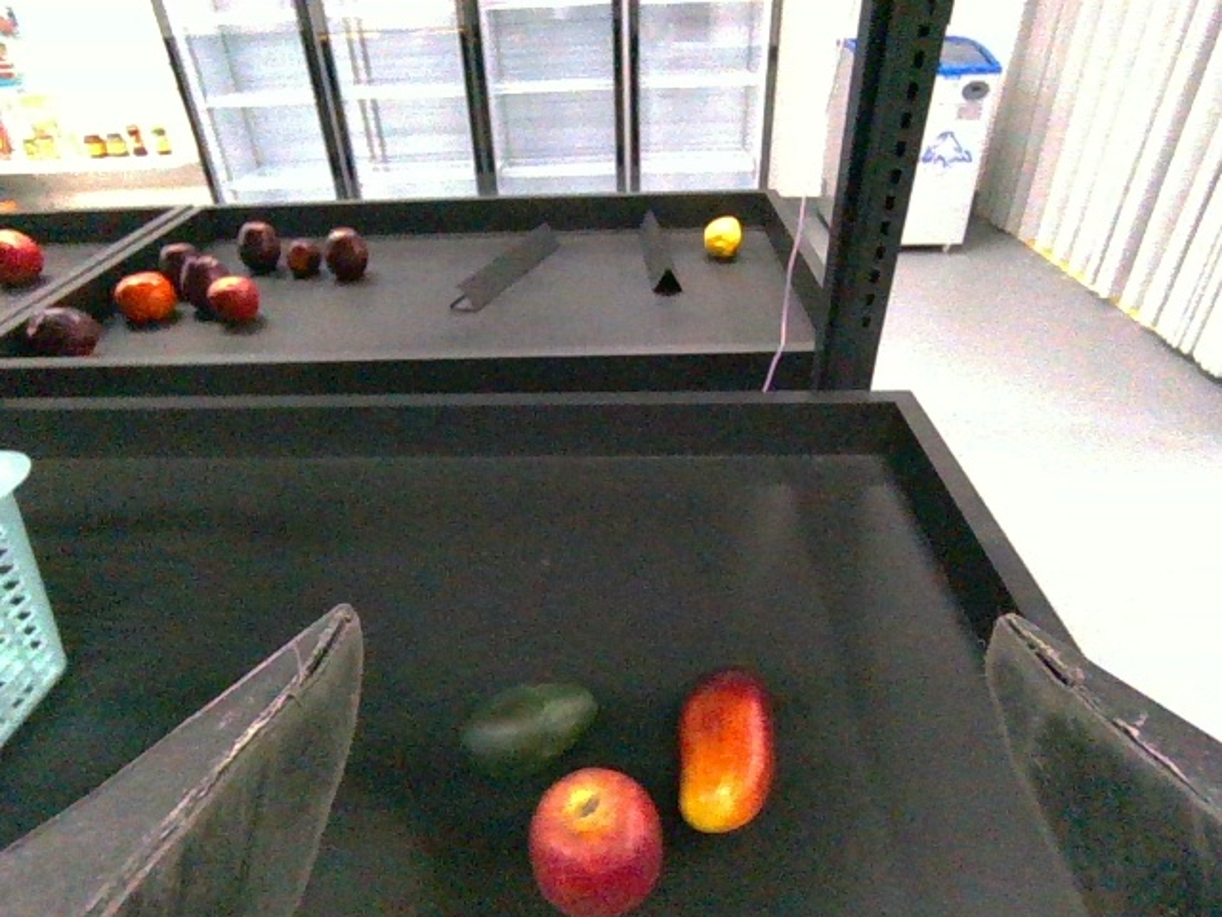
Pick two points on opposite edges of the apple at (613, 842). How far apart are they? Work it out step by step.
True size ~ 7.9 cm
Opposite edges: (529, 842), (663, 842)
Size in pixels = 663 - 529 = 134 px
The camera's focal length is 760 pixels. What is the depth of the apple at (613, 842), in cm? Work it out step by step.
Distance from the camera = focal length * true size / size in pixels = 760 * 7.9 / 134 = 44.8 cm
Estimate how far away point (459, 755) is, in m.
0.541
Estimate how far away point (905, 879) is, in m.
0.468
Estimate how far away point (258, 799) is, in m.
0.074
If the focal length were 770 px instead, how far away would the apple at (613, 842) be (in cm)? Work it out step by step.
Distance from the camera = focal length * true size / size in pixels = 770 * 7.9 / 134 = 45.4 cm
